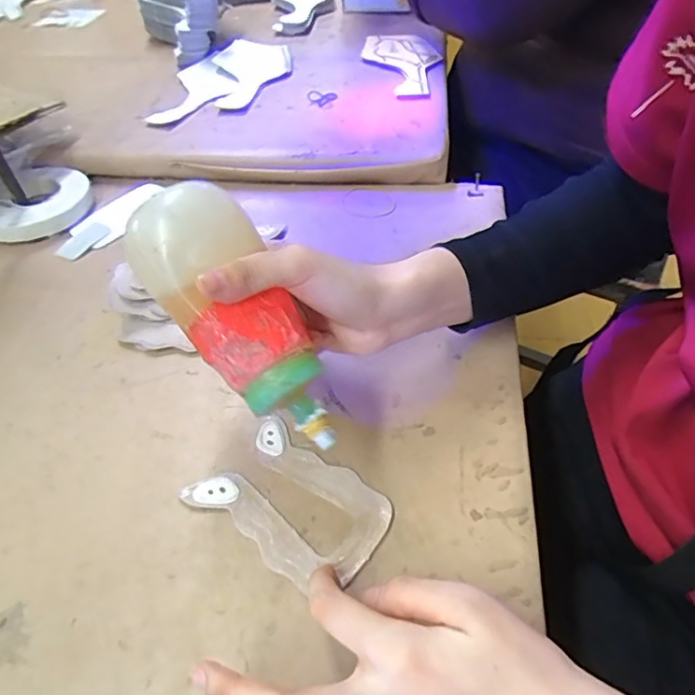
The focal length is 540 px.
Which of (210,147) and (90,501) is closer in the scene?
(90,501)

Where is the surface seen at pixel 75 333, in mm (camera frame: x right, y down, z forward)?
(-217, -12, 427)

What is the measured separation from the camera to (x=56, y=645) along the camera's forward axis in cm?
27.7

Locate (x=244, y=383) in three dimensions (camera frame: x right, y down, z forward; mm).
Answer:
(-53, 18, 273)

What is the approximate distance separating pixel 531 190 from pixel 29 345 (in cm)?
55.5

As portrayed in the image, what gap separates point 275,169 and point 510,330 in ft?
0.953

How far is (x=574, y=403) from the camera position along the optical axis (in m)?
0.445

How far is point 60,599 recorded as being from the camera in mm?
292

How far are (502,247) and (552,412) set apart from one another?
17.1 cm

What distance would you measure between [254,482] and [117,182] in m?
0.401

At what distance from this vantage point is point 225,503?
12.61 inches

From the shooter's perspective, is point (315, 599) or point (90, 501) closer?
point (315, 599)

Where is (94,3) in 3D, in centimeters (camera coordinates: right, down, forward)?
(-42.7, -58.2, 90.7)

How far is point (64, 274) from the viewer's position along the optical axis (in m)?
0.482

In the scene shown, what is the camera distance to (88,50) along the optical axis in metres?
0.748

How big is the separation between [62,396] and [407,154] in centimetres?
37.1

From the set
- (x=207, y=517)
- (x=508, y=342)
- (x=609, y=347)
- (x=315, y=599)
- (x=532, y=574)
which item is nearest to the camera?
(x=315, y=599)

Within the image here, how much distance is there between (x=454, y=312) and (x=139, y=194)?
14.83 inches

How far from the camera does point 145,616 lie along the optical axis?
283mm

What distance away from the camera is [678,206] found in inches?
12.46

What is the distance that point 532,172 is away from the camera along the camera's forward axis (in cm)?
64.1

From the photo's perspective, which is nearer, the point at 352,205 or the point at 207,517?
the point at 207,517

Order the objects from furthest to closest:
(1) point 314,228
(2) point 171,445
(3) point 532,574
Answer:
(1) point 314,228, (2) point 171,445, (3) point 532,574
